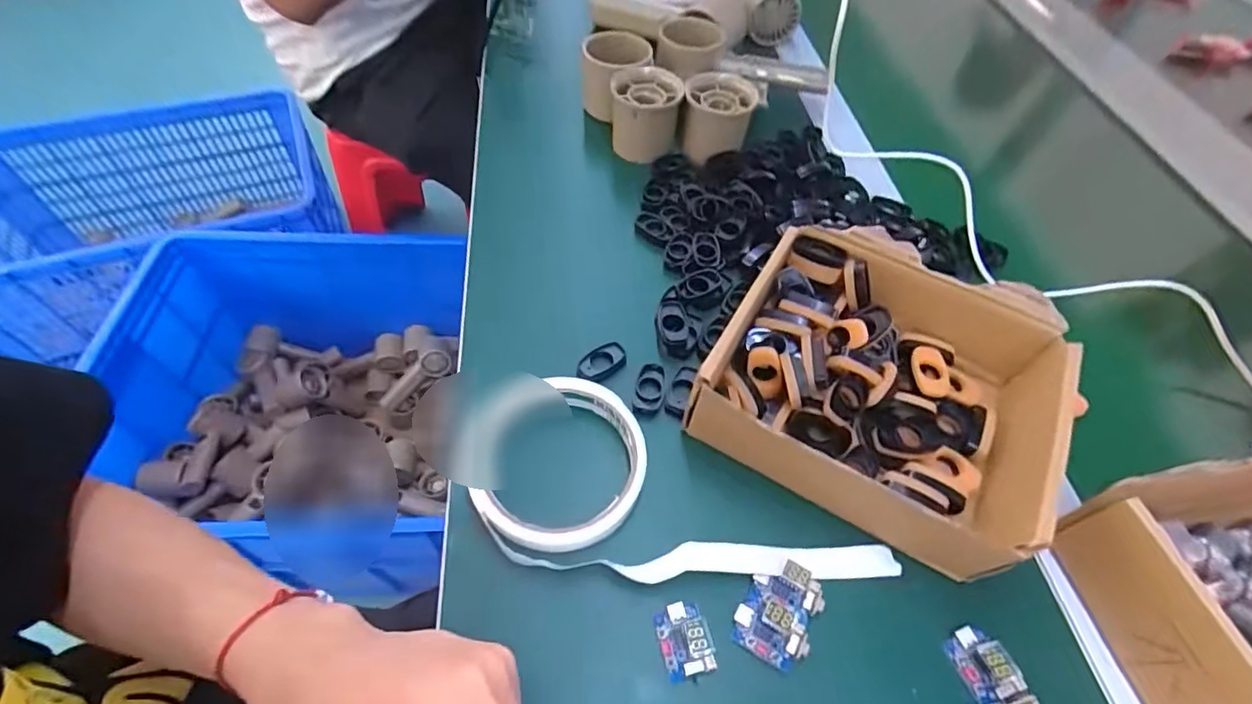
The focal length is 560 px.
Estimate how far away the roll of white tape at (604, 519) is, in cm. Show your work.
Endpoints: (619, 396), (518, 545)
Physical span ≈ 9.4 cm
Span in the image = √((619 - 518)² + (545 - 396)²) = 180 px
Distance from the camera = focal length × physical span / span in the image = 560 × 9.4 / 180 = 29.2 cm
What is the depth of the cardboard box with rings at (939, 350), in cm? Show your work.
Endpoints: (716, 342), (1055, 530)
Physical span ≈ 21.0 cm
Span in the image = √((1055 - 716)² + (530 - 342)²) = 388 px
Distance from the camera = focal length × physical span / span in the image = 560 × 21.0 / 388 = 30.3 cm
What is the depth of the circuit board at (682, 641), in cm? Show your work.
Endpoints: (672, 603), (696, 676)
Physical span ≈ 3.5 cm
Span in the image = √((696 - 672)² + (676 - 603)²) = 77 px
Distance from the camera = focal length × physical span / span in the image = 560 × 3.5 / 77 = 25.5 cm
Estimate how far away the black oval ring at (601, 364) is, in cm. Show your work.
Endpoints: (579, 377), (623, 347)
Physical span ≈ 3.2 cm
Span in the image = √((623 - 579)² + (377 - 347)²) = 53 px
Distance from the camera = focal length × physical span / span in the image = 560 × 3.2 / 53 = 33.8 cm
